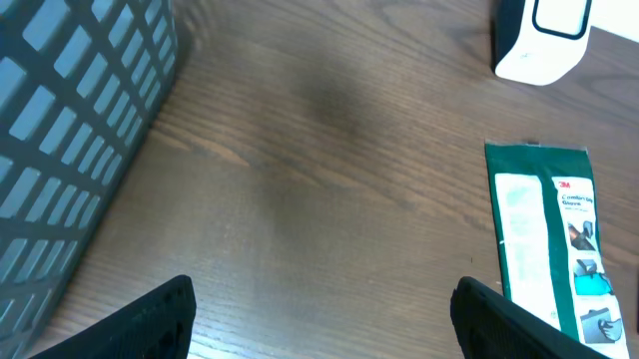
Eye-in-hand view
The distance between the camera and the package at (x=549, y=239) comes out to 352 mm.
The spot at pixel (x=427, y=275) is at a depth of 338 mm.
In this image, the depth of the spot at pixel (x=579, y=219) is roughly 362 mm.
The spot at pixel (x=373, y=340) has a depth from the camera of 313 mm.
